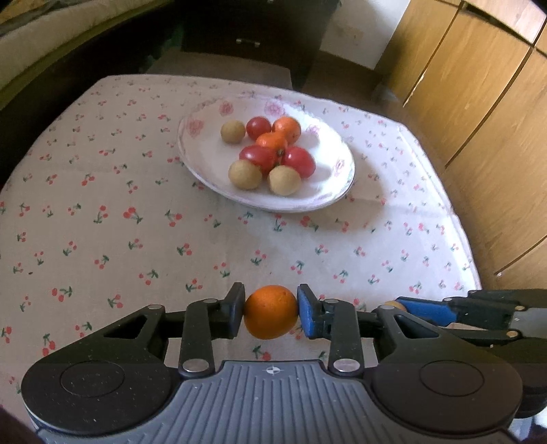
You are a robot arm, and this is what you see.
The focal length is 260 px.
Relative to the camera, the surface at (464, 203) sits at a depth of 25.9 inches.
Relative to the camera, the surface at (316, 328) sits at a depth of 4.0 inches.
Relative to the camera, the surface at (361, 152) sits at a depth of 13.2 inches.
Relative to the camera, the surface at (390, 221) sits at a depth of 10.8 inches.
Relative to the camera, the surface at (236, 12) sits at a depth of 26.6 inches.
